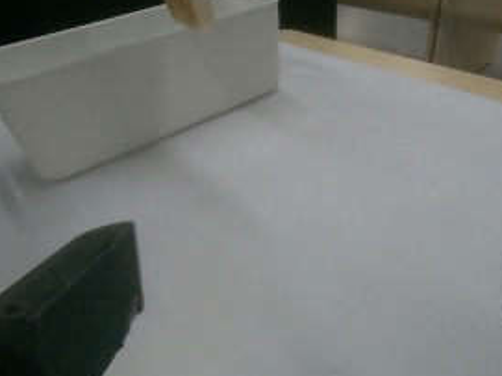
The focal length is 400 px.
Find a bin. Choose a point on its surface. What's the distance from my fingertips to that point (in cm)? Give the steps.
Where the fingertips would meet: pixel (316, 234), depth ≈ 11.2 cm
Bin: pixel (134, 71), depth ≈ 34.2 cm
Ahead = object depth − fingertip depth = 34.2 − 11.2 = 23.0 cm
Right of the fingertips ≈ -13.7 cm
Down from the fingertips ≈ -12.5 cm
Total distance = √(ahead² + right² + down²) = √(23.0² + (-13.7)² + (-12.5)²) = 29.5 cm
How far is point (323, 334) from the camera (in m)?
0.22
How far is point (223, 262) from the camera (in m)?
0.27
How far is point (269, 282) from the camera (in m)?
0.25
